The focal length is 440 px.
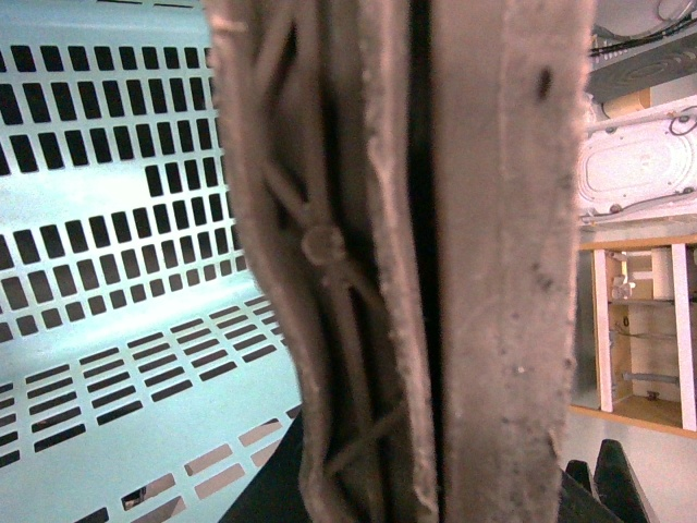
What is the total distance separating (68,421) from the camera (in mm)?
244

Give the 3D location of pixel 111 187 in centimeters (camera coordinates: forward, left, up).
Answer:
(27.6, 15.1, 5.0)

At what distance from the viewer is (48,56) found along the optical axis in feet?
0.784

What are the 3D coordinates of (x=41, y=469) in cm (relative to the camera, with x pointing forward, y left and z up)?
(21.9, 15.5, -10.3)

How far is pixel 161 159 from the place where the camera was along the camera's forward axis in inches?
11.41

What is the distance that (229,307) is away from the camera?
34.1cm

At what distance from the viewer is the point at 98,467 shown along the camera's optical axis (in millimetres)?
220

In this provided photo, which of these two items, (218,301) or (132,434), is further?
(218,301)

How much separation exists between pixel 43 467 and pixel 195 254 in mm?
158

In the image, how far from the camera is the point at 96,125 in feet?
0.855

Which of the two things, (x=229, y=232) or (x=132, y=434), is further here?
(x=229, y=232)

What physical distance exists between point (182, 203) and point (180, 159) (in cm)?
3.0

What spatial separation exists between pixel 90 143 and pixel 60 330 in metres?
0.123

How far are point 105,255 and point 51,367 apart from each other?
0.267ft

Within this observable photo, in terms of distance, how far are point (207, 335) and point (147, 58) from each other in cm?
18.5

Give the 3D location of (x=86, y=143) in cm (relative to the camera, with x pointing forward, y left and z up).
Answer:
(26.1, 15.8, 7.5)

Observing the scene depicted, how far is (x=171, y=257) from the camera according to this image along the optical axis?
0.312 m

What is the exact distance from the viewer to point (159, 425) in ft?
0.795

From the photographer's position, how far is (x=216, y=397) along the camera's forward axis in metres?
0.260

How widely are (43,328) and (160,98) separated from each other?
0.165 meters
